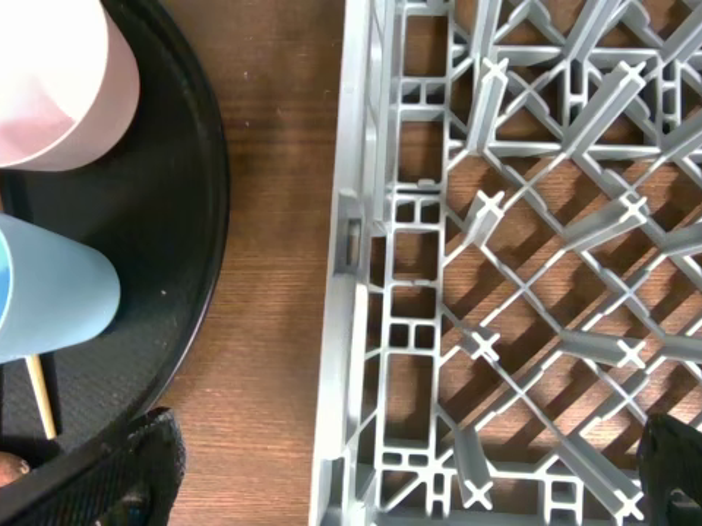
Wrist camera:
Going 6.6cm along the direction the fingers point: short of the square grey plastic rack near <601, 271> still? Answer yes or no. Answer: Yes
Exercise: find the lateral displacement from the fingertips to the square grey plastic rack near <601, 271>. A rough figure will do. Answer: Right 4in
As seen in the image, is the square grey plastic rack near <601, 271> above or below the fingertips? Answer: Above
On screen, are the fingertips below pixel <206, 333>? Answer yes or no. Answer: Yes
